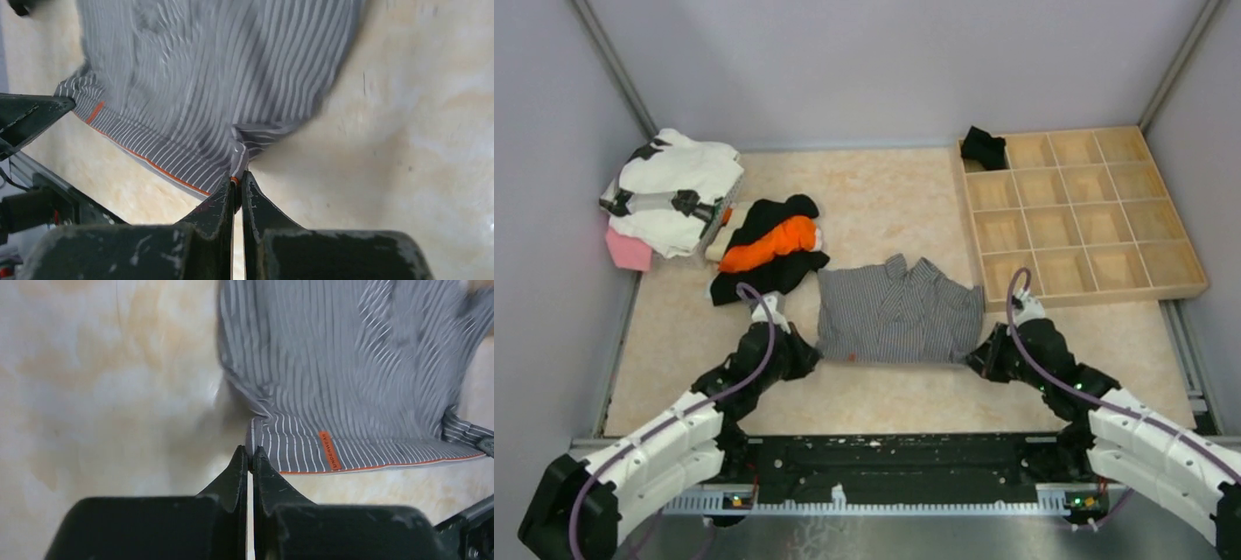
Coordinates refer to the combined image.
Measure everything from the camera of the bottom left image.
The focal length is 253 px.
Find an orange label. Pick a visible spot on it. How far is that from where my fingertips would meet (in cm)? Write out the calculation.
Where the fingertips would meet: at (250, 452), depth: about 14.9 cm
Orange label: at (329, 450), depth: about 18.6 cm
Ahead = object depth - fingertip depth = 18.6 - 14.9 = 3.7 cm
Right of the fingertips: about 5.8 cm
Down from the fingertips: about 0.3 cm
Distance = sqrt(ahead^2 + right^2 + down^2) = sqrt(3.7^2 + 5.8^2 + 0.3^2) = 6.9 cm
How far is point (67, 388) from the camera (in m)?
0.12
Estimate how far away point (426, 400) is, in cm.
26.8
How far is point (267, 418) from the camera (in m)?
0.17
